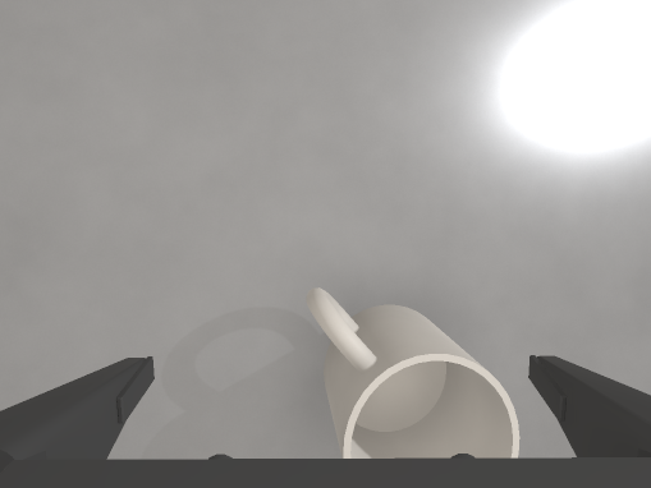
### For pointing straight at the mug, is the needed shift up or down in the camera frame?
Head down to aim at the mug.

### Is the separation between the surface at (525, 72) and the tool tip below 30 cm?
yep

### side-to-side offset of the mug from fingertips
My estimate is 4.2 cm right.

